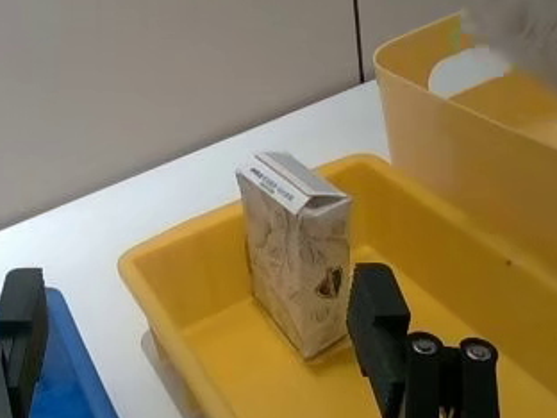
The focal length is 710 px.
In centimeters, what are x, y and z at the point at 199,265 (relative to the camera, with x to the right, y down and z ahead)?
(-4.8, 3.4, 42.1)

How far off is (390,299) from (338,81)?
55.9 cm

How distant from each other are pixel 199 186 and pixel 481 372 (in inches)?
17.67

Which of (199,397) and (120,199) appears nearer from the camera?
(199,397)

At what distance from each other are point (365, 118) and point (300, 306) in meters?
0.335

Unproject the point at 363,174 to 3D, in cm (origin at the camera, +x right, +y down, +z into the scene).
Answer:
(5.1, -2.1, 44.7)

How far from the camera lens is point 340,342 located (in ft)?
1.358

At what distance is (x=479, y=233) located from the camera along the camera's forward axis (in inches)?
14.78

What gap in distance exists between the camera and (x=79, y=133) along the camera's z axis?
0.561 m

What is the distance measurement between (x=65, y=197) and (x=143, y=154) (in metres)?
0.079

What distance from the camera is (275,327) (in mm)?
430

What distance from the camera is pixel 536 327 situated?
358mm

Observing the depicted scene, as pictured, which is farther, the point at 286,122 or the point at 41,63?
the point at 286,122

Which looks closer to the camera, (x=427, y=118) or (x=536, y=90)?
(x=427, y=118)

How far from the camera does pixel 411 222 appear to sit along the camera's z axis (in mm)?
421

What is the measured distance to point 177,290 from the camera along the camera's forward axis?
42.0cm

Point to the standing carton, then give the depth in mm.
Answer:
[300,249], 342 mm

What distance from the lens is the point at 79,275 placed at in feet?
1.627
